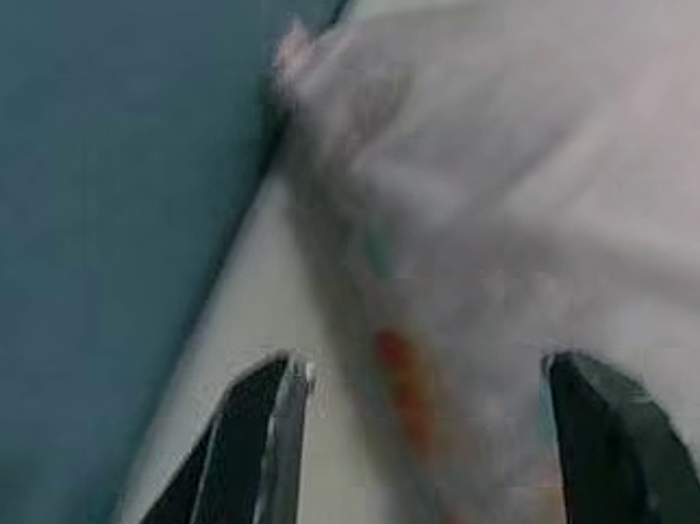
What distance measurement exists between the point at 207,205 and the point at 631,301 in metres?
0.220

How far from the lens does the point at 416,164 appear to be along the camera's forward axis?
379 millimetres

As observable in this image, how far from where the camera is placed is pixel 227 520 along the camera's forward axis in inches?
3.19

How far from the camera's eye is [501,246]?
1.088ft

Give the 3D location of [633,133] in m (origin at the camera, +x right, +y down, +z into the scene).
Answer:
(0.103, -0.046, 0.324)

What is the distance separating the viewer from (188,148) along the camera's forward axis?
39.7 centimetres

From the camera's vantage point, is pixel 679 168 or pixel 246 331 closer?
pixel 679 168

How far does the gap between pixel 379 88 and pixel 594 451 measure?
33.9cm

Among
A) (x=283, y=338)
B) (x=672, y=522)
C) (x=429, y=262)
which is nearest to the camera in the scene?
(x=672, y=522)

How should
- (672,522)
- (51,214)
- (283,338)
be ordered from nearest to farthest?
(672,522) → (51,214) → (283,338)

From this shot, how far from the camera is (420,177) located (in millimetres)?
375

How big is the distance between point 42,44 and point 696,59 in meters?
0.243

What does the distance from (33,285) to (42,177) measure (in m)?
0.037

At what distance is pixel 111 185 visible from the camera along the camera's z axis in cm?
33.6

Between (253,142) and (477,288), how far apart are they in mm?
185

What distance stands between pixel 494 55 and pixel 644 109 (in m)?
0.077

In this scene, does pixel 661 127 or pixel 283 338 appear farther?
pixel 283 338

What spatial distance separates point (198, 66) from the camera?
0.386 meters

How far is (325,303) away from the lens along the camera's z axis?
17.86 inches

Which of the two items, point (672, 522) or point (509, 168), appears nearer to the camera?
point (672, 522)

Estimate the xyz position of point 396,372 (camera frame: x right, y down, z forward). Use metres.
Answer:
(0.020, 0.048, 0.391)

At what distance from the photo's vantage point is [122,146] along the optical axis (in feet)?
1.105

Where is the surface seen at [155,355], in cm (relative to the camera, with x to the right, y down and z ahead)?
(-8.8, 4.3, 41.3)
